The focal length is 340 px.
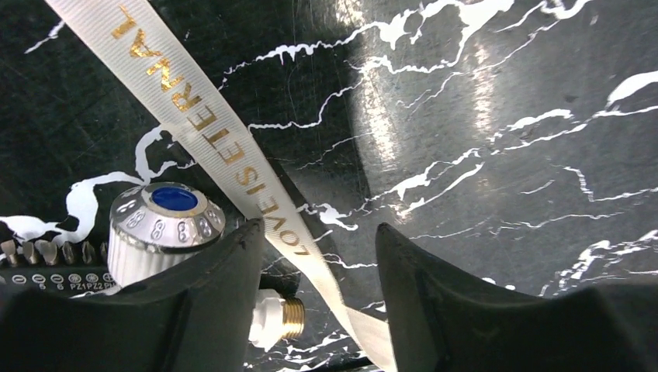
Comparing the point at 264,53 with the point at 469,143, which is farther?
the point at 469,143

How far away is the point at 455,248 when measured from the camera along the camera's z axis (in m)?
0.177

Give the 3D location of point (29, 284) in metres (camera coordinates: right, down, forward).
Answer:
(-0.127, 0.041, 0.143)

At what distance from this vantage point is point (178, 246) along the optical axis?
0.108 meters

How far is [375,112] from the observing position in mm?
130

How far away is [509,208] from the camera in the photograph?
0.544 ft

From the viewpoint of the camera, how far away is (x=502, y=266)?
190 millimetres

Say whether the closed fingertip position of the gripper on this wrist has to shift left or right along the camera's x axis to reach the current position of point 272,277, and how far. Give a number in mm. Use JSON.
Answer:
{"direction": "left", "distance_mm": 23}

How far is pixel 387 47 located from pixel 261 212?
0.084 meters

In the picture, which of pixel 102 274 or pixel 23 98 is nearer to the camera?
pixel 23 98

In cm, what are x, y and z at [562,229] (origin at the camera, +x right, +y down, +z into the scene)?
(12.9, 2.2, 17.9)

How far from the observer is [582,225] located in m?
0.179

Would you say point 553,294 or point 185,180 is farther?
point 553,294

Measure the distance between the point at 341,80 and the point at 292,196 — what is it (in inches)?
2.08

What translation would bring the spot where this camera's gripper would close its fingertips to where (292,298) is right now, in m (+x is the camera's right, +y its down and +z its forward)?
(-0.014, 0.040, 0.028)

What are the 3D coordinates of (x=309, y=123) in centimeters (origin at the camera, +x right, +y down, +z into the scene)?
(-0.5, -2.5, 12.9)

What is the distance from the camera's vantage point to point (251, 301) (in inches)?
5.11

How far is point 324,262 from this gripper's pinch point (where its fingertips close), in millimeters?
28

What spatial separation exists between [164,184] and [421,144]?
10.3 centimetres

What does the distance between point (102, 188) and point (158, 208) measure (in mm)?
42

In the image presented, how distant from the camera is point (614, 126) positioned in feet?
0.483

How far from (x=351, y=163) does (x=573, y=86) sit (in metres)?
0.095

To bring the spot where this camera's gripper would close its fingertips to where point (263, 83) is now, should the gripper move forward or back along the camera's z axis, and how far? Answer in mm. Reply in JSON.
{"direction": "back", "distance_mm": 30}

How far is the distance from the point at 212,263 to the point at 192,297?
24 millimetres

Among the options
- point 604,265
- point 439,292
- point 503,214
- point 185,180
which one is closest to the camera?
point 439,292

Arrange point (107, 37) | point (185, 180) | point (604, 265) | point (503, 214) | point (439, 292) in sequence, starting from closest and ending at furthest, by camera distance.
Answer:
point (439, 292) → point (107, 37) → point (185, 180) → point (503, 214) → point (604, 265)

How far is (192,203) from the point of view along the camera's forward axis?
0.119 meters
